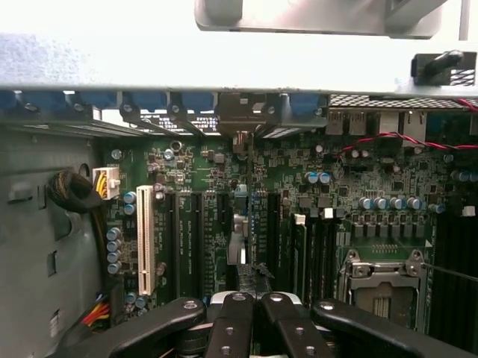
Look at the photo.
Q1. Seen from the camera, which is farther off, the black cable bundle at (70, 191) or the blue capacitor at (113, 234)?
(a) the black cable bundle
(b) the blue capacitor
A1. b

